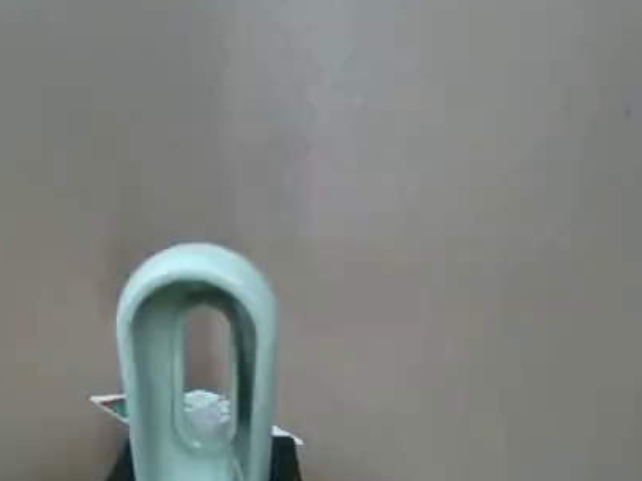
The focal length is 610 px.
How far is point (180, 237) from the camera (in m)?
0.246
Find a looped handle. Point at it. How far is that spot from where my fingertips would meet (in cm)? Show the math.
Where the fingertips would meet: pixel (213, 469), depth ≈ 15.6 cm
Looped handle: pixel (199, 478), depth ≈ 14.3 cm
Ahead = object depth - fingertip depth = 14.3 - 15.6 = -1.3 cm
Right of the fingertips ≈ -0.3 cm
Down from the fingertips ≈ -0.2 cm
Straight-line distance = sqrt(ahead^2 + right^2 + down^2) = sqrt((-1.3)^2 + (-0.3)^2 + (-0.2)^2) = 1.3 cm
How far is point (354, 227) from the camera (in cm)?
24.8
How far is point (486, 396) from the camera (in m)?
0.249
